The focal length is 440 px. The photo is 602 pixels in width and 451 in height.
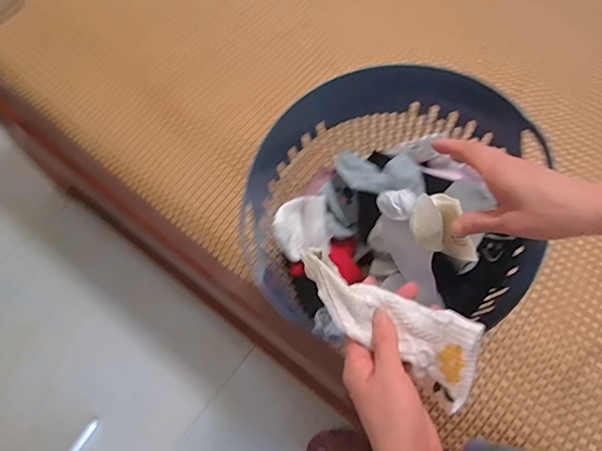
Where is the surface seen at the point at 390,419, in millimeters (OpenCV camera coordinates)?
(61, 132, 298)

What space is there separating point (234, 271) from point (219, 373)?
1.792 feet

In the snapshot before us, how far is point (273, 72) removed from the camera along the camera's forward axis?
1016 mm

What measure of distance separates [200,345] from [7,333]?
574 mm

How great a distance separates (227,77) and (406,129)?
0.497 m

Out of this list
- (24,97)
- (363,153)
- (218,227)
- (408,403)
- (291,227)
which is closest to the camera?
(408,403)

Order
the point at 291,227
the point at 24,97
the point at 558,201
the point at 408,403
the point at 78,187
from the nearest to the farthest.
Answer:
1. the point at 408,403
2. the point at 558,201
3. the point at 291,227
4. the point at 24,97
5. the point at 78,187

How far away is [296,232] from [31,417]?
1017 millimetres

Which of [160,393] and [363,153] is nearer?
[363,153]

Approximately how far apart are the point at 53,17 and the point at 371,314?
1.154 meters

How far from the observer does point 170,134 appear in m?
0.936

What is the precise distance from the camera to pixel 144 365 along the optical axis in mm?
1262

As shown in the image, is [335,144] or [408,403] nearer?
[408,403]

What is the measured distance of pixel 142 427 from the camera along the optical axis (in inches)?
46.52

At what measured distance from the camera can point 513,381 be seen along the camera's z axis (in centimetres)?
69.5

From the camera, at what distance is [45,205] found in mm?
1640

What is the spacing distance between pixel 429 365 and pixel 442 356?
0.049ft

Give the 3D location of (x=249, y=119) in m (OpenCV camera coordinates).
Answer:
(-0.109, -0.224, 0.932)

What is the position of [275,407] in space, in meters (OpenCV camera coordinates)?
(-0.071, 0.521, 1.260)

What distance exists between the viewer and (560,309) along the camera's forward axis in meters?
0.729

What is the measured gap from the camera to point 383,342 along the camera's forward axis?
13.25 inches

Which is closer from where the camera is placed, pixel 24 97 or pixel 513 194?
pixel 513 194

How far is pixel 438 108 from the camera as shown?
1.954 feet
